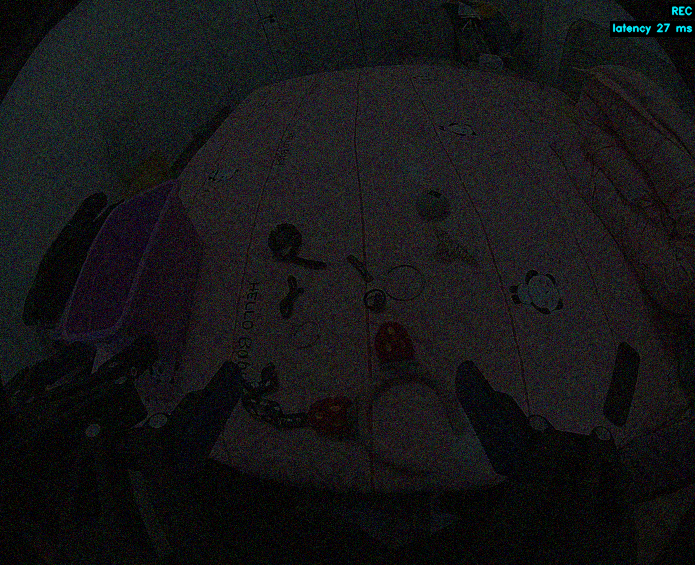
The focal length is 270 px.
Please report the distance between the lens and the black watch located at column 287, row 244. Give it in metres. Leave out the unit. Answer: 0.540
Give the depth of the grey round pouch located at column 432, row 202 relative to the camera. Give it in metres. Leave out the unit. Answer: 0.488
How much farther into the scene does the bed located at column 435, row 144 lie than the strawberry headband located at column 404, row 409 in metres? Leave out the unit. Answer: 0.288
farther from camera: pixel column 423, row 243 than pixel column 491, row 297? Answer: Yep
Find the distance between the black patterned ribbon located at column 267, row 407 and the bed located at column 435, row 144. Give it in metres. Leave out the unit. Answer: 0.760
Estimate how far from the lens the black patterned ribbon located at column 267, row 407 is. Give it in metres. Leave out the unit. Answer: 0.371
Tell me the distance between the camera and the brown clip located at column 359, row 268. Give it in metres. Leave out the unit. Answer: 0.484
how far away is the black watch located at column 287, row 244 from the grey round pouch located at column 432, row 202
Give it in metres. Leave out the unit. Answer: 0.309
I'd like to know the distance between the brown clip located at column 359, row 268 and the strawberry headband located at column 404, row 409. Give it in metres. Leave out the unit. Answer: 0.256
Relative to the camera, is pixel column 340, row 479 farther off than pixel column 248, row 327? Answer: Nope
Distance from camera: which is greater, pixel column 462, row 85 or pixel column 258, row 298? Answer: pixel column 462, row 85
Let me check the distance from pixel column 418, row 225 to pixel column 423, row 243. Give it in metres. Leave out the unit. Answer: 0.048
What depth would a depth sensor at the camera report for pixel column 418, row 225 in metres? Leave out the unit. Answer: 0.512
